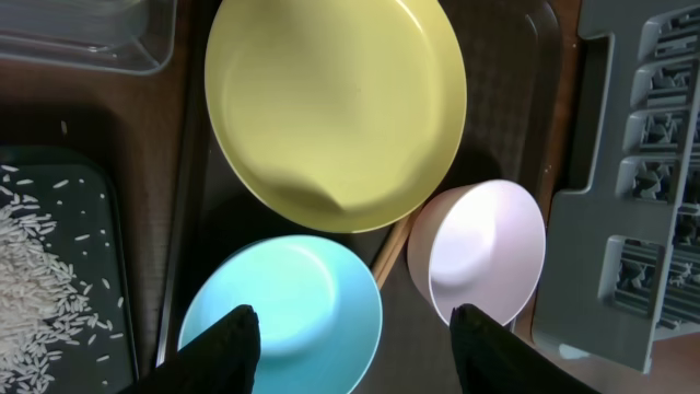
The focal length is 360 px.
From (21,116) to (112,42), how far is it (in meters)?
0.058

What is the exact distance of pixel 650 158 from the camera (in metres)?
0.293

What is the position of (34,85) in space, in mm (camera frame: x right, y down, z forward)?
(-161, -57, 178)

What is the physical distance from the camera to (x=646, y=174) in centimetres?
29.6

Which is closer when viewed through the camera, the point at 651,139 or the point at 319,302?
the point at 319,302

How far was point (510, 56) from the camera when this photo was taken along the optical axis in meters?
0.312

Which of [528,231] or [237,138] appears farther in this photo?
[528,231]

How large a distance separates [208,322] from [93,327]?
6.3 centimetres

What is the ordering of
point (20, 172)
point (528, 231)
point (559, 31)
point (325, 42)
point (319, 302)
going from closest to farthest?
point (20, 172)
point (325, 42)
point (319, 302)
point (528, 231)
point (559, 31)

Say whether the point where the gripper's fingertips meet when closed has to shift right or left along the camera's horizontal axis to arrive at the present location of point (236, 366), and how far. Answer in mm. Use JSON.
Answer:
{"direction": "left", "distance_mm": 26}

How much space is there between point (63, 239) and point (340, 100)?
18.1 centimetres

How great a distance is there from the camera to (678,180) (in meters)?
0.275

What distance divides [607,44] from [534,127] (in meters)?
0.098

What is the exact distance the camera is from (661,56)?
29.2 centimetres

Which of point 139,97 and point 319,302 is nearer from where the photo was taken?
point 139,97

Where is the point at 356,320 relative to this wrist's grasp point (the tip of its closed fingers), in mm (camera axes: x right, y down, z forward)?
(3, 50, 149)

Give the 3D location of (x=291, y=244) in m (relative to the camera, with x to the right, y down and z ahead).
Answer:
(-0.040, 0.031, 0.235)

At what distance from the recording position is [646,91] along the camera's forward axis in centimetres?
30.0

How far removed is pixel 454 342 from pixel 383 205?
0.589 feet

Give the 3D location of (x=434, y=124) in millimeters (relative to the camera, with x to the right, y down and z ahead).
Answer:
(63, -57, 275)

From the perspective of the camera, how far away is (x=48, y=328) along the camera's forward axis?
0.190 meters

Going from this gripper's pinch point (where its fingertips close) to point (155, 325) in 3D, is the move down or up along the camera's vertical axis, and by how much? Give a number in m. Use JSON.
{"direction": "down", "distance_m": 0.044}

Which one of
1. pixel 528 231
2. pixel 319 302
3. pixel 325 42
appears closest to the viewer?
pixel 325 42

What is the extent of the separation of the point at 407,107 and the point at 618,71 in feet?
0.679

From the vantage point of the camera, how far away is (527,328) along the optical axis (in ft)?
1.215

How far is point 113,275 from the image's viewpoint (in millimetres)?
201

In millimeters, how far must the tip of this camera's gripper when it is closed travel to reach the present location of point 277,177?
152
